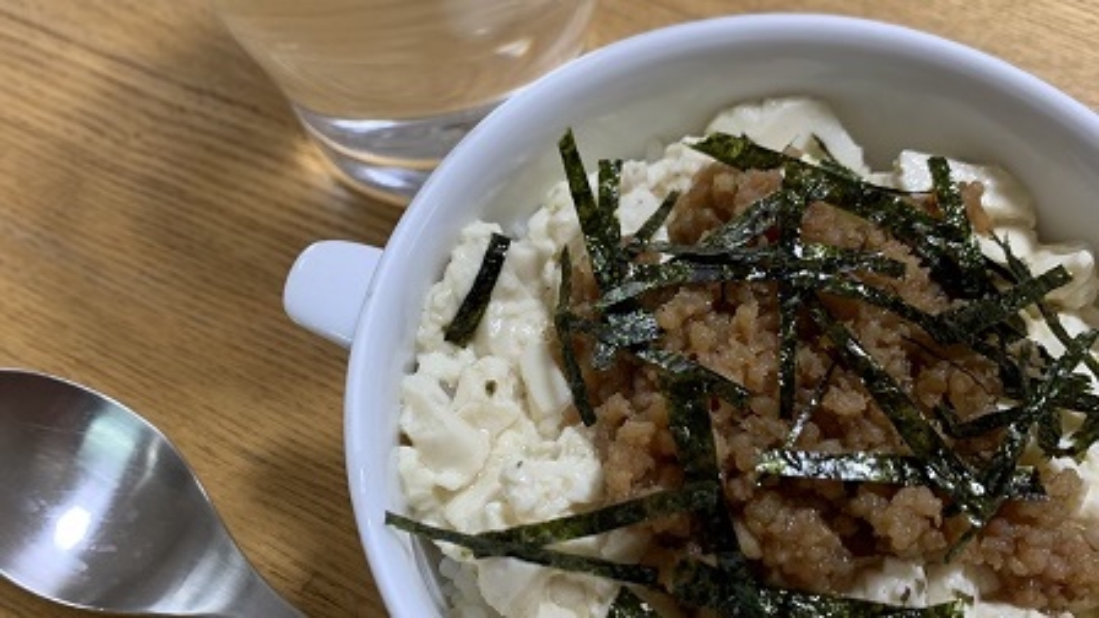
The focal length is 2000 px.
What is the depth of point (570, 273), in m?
0.336
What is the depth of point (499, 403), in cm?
33.1
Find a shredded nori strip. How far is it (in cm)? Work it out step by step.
Location: (567, 347)
Edges: (562, 251), (587, 425)
Size in the image = sqrt((587 - 562)^2 + (425 - 251)^2) = 176 px
Real size: about 2.8 cm
Distance = focal length * real size / size in the image = 2000 * 2.8 / 176 = 31.8 cm
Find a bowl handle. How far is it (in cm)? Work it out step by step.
Location: (329, 288)
Edges: (312, 332), (349, 244)
Size in the image = sqrt((349 - 312)^2 + (332 - 244)^2) = 95 px
Real size: about 1.6 cm
Distance = focal length * real size / size in the image = 2000 * 1.6 / 95 = 33.7 cm
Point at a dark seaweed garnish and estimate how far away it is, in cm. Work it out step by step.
Location: (479, 293)
Edges: (455, 344), (504, 236)
Size in the image = sqrt((504 - 455)^2 + (344 - 236)^2) = 119 px
Real size: about 2.0 cm
Distance = focal length * real size / size in the image = 2000 * 2.0 / 119 = 33.6 cm
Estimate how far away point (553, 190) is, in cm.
35.6
